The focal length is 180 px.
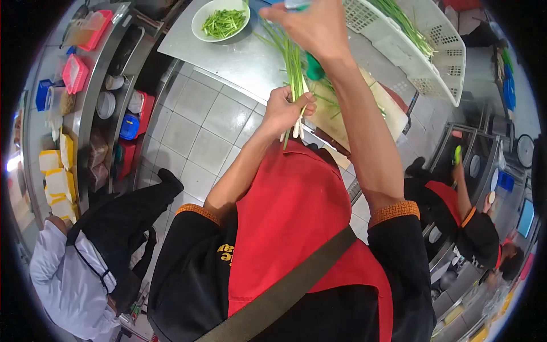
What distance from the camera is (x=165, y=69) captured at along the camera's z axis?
0.868 meters

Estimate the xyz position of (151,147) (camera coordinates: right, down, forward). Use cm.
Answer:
(-111.9, -27.1, 125.2)

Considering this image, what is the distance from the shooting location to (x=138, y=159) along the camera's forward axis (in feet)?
3.932

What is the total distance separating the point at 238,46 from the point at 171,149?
48.56 inches

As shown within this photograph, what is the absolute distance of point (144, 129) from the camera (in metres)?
1.048

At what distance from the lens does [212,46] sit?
35.7cm

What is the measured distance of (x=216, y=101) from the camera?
118.5 centimetres

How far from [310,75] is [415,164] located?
6.224 feet

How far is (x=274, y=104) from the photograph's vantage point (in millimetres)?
318

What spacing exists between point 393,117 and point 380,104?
0.211 feet

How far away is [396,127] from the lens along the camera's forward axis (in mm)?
440

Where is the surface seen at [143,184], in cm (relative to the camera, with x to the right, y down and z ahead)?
(-128.8, 6.6, 131.5)

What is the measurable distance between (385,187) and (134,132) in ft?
4.646

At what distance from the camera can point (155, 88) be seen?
901 mm

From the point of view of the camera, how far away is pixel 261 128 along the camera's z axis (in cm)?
32.4

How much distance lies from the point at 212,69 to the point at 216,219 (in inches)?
15.08

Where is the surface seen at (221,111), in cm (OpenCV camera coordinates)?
(-42.3, -49.7, 120.5)
